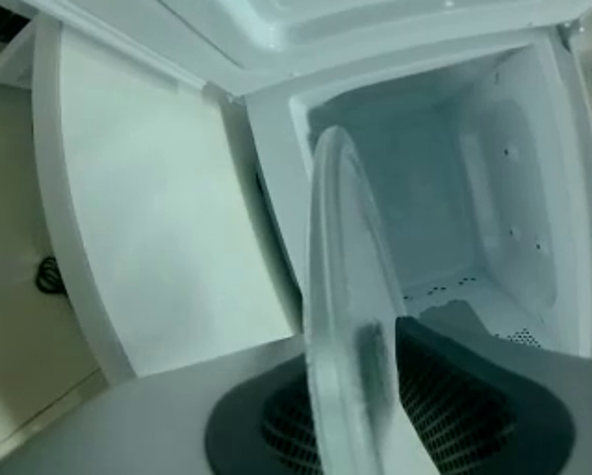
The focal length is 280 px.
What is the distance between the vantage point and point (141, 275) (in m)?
0.102

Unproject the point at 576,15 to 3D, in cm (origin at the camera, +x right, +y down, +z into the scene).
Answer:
(16.4, -13.7, 8.1)

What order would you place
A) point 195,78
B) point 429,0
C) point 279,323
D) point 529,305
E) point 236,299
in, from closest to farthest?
1. point 429,0
2. point 195,78
3. point 236,299
4. point 279,323
5. point 529,305

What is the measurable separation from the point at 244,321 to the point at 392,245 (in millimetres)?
316

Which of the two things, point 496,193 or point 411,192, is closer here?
point 496,193

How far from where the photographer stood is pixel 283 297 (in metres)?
0.198

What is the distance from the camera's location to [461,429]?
0.071m

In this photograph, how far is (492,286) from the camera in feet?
1.104

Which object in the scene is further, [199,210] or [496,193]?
[496,193]

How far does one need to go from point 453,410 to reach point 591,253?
7.39 inches

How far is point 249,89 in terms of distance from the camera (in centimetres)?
14.1

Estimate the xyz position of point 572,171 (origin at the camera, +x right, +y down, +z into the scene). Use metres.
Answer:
(0.188, -0.041, 0.128)

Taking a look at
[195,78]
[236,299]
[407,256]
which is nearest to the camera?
[195,78]

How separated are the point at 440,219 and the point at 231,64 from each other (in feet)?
1.236

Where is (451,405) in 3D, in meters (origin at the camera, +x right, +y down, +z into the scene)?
(0.045, 0.056, 0.075)

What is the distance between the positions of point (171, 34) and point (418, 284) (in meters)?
0.443

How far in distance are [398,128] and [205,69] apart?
1.072 ft

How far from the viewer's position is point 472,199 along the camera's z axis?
352mm

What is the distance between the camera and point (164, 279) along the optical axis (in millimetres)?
112

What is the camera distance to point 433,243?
0.401 meters

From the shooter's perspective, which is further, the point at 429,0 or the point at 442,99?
the point at 442,99

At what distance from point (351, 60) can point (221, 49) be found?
0.073m

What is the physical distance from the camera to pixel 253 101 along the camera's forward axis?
0.155 meters
